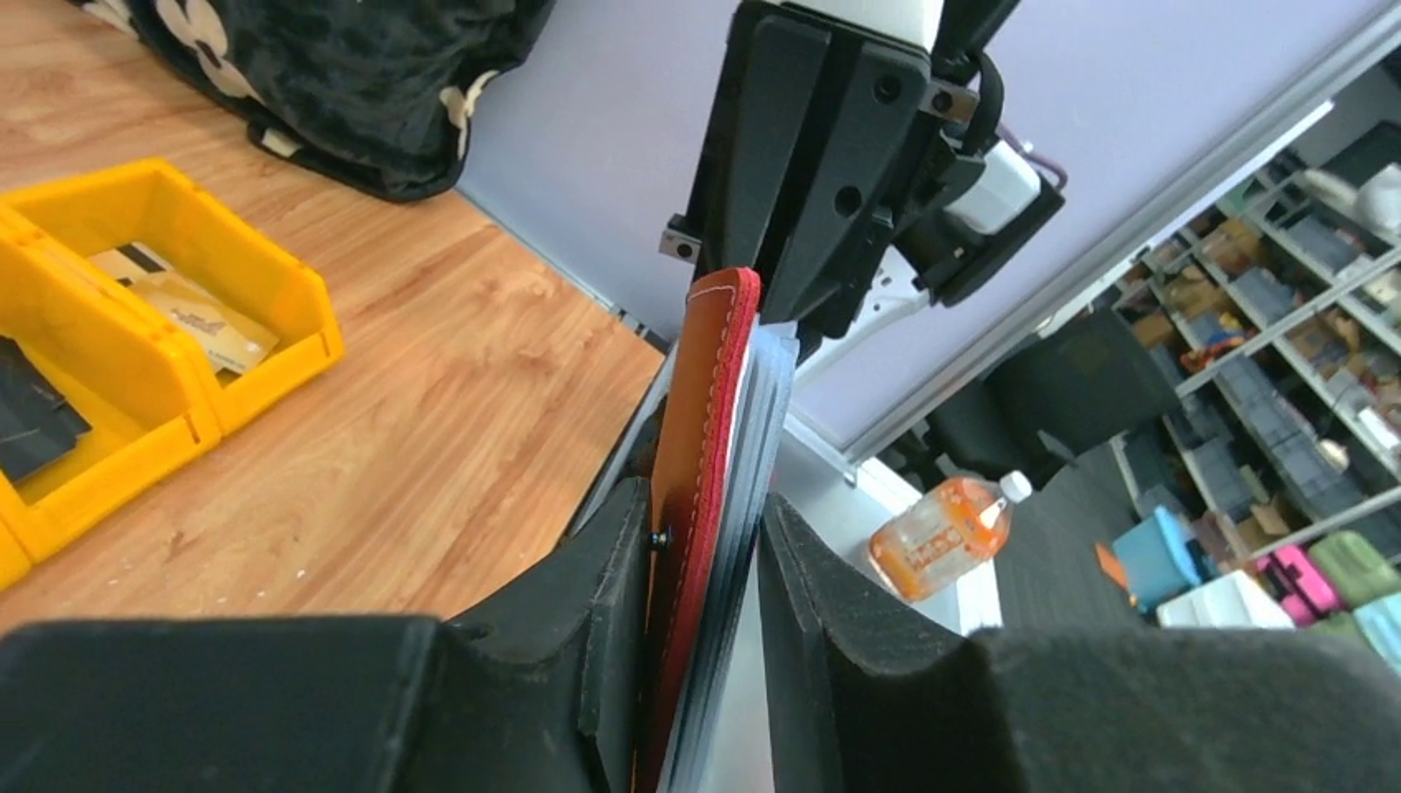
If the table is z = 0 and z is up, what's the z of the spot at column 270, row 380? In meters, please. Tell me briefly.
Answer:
It's 0.041 m up.
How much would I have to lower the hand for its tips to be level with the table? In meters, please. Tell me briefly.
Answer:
The tips are 0.393 m up.
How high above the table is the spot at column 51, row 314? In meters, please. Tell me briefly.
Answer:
Its height is 0.048 m.
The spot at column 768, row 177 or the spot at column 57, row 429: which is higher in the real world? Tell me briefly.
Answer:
The spot at column 768, row 177 is higher.
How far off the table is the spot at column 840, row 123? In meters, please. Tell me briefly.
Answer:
It's 0.444 m up.
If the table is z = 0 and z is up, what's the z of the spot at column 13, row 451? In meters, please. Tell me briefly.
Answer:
Its height is 0.024 m.
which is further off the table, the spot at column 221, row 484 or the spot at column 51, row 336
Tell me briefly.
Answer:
It's the spot at column 51, row 336.
